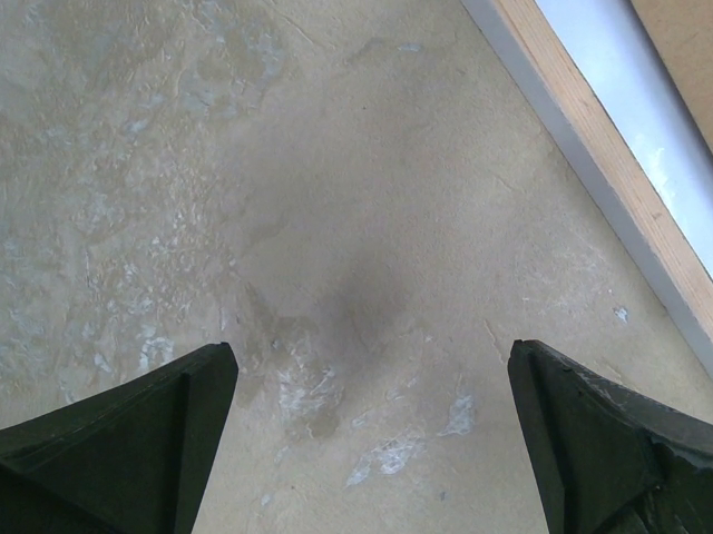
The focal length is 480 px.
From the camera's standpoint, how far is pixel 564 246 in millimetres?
205

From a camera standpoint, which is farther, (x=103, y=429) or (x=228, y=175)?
(x=228, y=175)

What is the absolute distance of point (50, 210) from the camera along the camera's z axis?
0.20m

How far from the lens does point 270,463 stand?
0.22 m

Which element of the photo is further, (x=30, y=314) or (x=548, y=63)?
(x=30, y=314)

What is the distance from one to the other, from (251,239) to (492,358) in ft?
0.39

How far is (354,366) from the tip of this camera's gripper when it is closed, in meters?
0.07

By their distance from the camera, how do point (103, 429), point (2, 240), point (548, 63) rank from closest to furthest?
point (103, 429)
point (548, 63)
point (2, 240)

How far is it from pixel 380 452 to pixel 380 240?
0.10 meters

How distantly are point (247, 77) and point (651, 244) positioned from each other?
0.18 meters

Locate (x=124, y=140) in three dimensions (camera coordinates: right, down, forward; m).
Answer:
(-0.091, -0.050, 0.198)

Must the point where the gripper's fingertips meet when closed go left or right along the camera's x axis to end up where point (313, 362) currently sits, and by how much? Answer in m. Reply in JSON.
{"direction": "left", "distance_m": 0.024}

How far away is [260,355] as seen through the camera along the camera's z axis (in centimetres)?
21.0

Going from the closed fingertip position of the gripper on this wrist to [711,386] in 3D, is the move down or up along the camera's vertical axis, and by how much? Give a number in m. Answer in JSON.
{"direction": "down", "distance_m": 0.031}

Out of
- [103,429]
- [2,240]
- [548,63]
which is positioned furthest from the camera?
[2,240]

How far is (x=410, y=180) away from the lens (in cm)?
20.1

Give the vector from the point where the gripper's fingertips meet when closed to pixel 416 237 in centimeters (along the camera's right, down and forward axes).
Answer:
(2.0, -3.9, 5.6)

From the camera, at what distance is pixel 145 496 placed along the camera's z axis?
0.10m

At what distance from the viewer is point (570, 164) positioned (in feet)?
0.65

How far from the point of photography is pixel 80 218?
20.1cm

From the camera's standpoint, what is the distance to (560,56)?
181 millimetres

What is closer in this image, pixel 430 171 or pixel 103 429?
pixel 103 429

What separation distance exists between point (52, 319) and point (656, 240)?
0.846 feet

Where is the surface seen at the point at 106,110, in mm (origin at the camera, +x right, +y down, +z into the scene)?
(-97, -61, 196)

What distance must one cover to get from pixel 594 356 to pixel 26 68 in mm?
264

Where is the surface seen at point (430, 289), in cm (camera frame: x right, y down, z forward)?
(3.3, 1.0, 20.7)

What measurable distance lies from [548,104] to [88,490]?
0.629 feet
